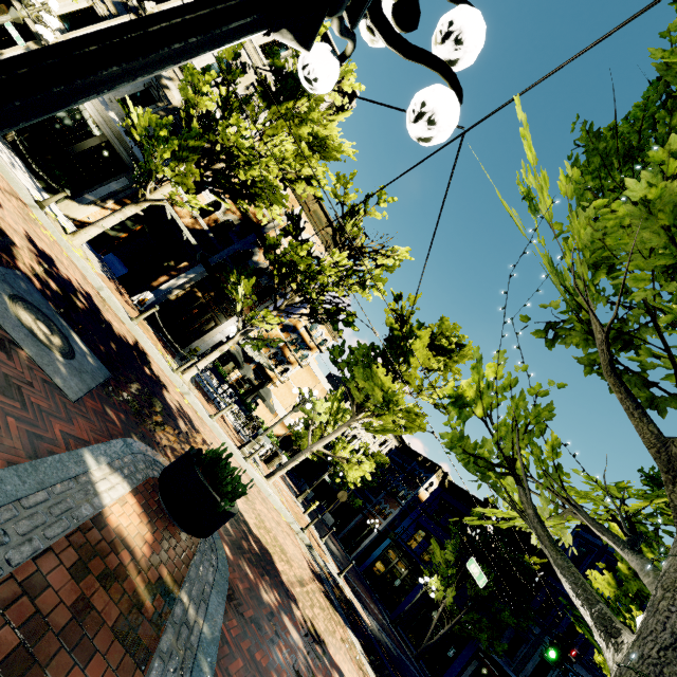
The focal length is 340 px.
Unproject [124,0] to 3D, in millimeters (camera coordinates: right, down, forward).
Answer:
(-8553, -13495, 13516)

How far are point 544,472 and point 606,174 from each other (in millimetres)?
2973

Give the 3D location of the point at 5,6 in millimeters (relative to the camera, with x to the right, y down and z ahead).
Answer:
(-12039, -12001, 12250)

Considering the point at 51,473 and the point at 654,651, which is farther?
the point at 51,473

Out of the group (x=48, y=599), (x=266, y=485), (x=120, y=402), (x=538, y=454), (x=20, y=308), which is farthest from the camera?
(x=266, y=485)

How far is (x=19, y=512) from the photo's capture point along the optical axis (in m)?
2.12

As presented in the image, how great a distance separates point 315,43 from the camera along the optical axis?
6.29 ft

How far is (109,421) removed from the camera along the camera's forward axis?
458cm

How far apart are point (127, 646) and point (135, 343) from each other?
881 cm

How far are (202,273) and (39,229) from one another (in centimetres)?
702

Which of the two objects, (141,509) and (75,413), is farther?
(75,413)

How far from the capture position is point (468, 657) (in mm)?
19984

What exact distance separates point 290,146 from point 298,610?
1276 centimetres

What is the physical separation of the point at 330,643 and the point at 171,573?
559cm

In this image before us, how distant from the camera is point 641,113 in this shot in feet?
11.5

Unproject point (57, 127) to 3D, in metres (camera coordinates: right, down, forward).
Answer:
(-10.65, -8.00, 12.84)

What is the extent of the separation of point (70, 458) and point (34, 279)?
4.37 meters

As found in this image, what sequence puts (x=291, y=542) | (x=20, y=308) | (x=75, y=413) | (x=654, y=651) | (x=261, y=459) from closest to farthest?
(x=654, y=651) → (x=75, y=413) → (x=20, y=308) → (x=291, y=542) → (x=261, y=459)

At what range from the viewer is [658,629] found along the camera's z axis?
60.4 inches

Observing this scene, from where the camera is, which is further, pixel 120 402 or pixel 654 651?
pixel 120 402

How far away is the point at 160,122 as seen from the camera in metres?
9.85

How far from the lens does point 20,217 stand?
759cm

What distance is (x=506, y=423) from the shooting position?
10.0ft
